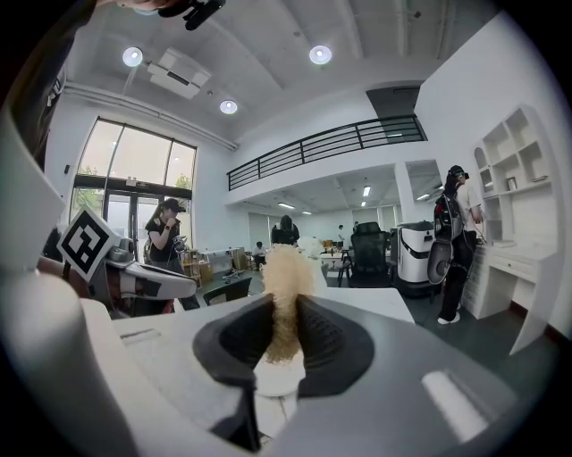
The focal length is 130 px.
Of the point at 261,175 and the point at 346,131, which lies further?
the point at 261,175

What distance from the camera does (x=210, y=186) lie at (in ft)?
13.713

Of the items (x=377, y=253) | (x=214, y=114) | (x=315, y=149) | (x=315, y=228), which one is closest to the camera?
(x=377, y=253)

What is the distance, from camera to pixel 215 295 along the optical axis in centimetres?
109.6

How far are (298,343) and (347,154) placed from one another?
3.484 metres

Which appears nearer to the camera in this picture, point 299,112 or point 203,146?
point 299,112

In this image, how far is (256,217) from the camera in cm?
568.3

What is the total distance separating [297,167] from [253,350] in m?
3.692

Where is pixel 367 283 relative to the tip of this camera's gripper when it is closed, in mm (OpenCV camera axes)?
(985, 624, 1329)

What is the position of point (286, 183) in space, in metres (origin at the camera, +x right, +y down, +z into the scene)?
(-0.025, -1.187, 3.493)

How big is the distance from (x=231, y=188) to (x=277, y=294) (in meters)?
5.308

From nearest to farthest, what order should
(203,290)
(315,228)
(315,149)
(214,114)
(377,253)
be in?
(377,253) < (203,290) < (315,149) < (214,114) < (315,228)

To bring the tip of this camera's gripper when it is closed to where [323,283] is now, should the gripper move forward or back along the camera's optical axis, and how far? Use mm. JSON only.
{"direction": "forward", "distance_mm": 470}

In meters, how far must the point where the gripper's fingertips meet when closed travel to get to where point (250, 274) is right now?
4.371

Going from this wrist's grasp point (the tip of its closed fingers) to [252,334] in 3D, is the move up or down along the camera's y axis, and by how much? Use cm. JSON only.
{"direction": "down", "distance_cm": 1.8}

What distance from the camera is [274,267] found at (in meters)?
0.105

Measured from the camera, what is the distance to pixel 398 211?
457.6 cm

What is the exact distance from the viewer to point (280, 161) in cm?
369.4

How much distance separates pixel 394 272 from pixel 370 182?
9.547 ft

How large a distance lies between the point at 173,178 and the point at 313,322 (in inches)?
203.43

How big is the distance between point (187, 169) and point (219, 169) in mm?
1157

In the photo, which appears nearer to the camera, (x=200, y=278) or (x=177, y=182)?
(x=200, y=278)

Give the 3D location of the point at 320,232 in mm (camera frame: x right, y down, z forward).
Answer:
(1521, 214, 6109)

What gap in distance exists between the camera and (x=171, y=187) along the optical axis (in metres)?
3.304

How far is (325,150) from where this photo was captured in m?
3.064

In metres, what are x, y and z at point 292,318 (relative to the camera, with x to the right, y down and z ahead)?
(0.004, 0.072, 0.095)

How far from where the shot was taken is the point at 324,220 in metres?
6.000
